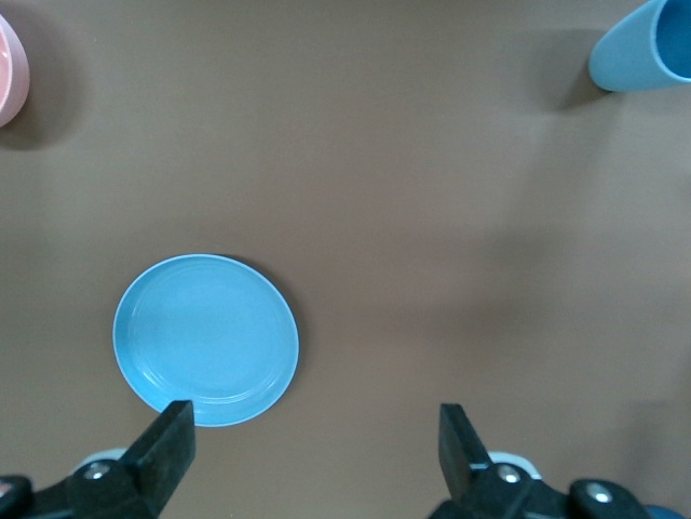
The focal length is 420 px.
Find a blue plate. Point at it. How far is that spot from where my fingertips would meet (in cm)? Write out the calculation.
Where the fingertips would meet: at (320, 413), depth ≈ 16.4 cm
Blue plate: at (205, 332), depth ≈ 46.7 cm
Forward = object depth - fingertip depth = 46.7 - 16.4 = 30.3 cm
Right of the fingertips ≈ -14.9 cm
Down from the fingertips ≈ 2.0 cm
Total distance = √(forward² + right² + down²) = √(30.3² + (-14.9)² + 2.0²) = 33.8 cm
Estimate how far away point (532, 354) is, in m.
0.49
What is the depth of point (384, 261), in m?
0.46
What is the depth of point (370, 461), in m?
0.51
